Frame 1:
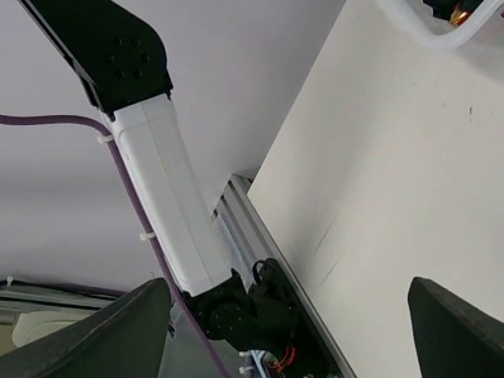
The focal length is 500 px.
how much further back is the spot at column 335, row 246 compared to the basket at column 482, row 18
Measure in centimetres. 23.4
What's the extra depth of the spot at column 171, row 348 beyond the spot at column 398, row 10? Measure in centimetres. 47.2
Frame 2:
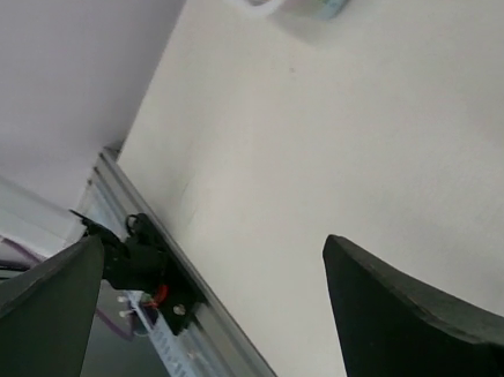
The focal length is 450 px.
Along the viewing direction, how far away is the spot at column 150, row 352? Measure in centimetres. 60.7
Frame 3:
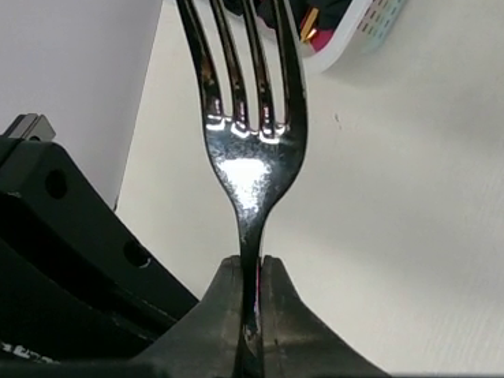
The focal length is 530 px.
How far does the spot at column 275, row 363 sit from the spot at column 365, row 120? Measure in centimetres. 40.5
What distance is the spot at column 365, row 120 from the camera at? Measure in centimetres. 46.2
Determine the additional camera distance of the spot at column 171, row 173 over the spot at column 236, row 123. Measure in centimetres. 51.5
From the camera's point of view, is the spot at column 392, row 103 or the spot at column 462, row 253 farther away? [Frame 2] spot at column 392, row 103
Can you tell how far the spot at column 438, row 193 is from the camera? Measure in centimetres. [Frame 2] 37.2
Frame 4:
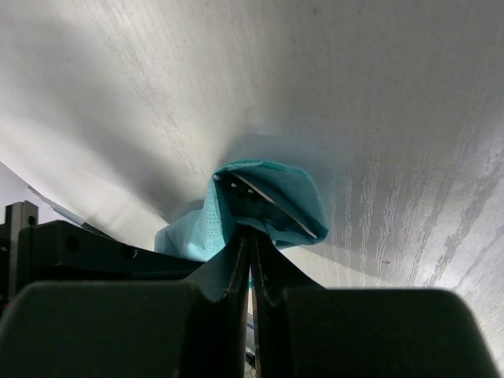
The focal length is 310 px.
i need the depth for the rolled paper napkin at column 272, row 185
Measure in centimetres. 11.1
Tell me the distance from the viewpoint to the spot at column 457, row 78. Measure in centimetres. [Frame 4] 5.4
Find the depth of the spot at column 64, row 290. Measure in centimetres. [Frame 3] 14.5
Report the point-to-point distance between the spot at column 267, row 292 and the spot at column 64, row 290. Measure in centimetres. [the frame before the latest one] 6.2
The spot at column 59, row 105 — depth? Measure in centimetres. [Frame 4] 17.3
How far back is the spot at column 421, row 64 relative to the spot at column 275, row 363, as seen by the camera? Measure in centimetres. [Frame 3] 35.3
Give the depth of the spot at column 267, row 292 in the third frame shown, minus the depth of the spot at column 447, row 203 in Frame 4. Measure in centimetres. 3.7
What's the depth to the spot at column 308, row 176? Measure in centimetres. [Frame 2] 46.9
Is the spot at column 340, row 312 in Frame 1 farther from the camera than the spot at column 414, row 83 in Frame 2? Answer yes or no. Yes
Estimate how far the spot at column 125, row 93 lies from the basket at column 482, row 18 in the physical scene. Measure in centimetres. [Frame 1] 27.5
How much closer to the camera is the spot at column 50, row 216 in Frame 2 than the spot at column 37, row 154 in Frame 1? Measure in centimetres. 22.0
